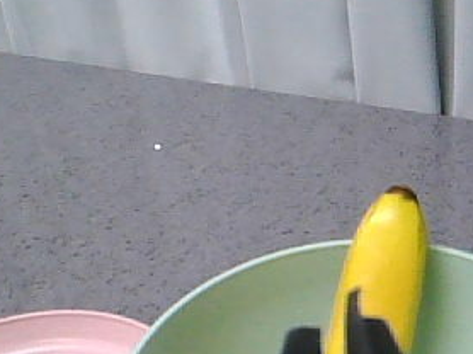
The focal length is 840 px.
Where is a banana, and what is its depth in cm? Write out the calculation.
Pixel: (388, 251)
Edge pixels: (342, 270), (421, 287)
Apparent size = √((421 - 342)² + (287 - 270)²) = 81 px
Actual size ≈ 3.7 cm
Depth = focal length · actual size / apparent size = 840 · 3.7 / 81 = 38.4 cm
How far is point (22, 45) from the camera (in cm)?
96.3
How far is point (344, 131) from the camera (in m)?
0.751
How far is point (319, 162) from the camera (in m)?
0.706
